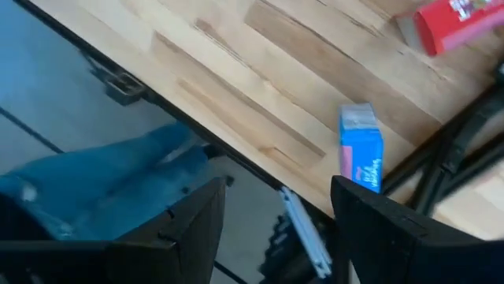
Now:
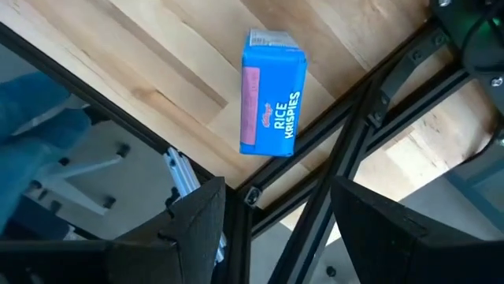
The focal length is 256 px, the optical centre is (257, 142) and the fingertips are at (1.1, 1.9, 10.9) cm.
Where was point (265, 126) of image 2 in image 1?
[358, 179]
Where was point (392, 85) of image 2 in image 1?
[465, 137]
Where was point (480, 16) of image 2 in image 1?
out of view
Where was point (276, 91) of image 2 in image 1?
[364, 159]
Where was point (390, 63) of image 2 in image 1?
[462, 119]
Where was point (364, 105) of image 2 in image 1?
[439, 155]
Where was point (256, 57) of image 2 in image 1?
[349, 140]
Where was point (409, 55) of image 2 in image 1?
[478, 113]
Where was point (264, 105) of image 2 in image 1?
[356, 167]
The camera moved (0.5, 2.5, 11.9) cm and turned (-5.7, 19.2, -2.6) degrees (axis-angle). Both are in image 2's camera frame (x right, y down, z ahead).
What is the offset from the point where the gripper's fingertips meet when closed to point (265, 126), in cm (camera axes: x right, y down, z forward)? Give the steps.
Same point in image 1: (358, 179)
Lens distortion: small
Without the rotation = (358, 179) rotated by (5.7, -19.2, 2.6) degrees = (266, 154)
Parallax in y = 154 - 126 = 28 px
Pixels from centre = 154 - 142 = 12 px
Depth = (focal length * move down - pixels from centre * move ahead) / parallax = (256 * 2.5 - 12 * 11.9) / 28 = (640 - 142.8) / 28 = 497.2 / 28 = 17.8 cm
Right of the camera = (x - centre x) * depth / focal length = (265 - 257) * 17.8 / 256 = 0.6 cm
Down from the camera = (y - centre y) * depth / focal length = (126 - 142) * 17.8 / 256 = -1.1 cm
Offset = (right, down, depth) - fingertips = (0.6, -1.1, 17.8) - (1.1, 1.9, 10.9) = (-0.5, -3.0, 6.9) cm
Between the fingers? no
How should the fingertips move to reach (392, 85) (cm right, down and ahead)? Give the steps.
Same point in image 1: (465, 137)
Lens distortion: small
Without the rotation = (465, 137) rotated by (5.7, -19.2, 2.6) degrees = (351, 120)
Parallax in x = 351 - 392 = -41 px
Pixels from centre = 351 - 257 = 94 px
Depth = (focal length * move right - pixels from centre * move ahead) / parallax = (256 * 0.5 - 94 * 11.9) / (-41) = (128 - 1118.6) / (-41) = -990.6 / (-41) = 24.2 cm
Right of the camera = (x - centre x) * depth / focal length = (392 - 257) * 24.2 / 256 = 12.8 cm
Down from the camera = (y - centre y) * depth / focal length = (85 - 142) * 24.2 / 256 = -5.4 cm
Offset = (right, down, depth) - fingertips = (12.8, -5.4, 24.2) - (1.1, 1.9, 10.9) = (11.7, -7.3, 13.3) cm
Between the fingers? no
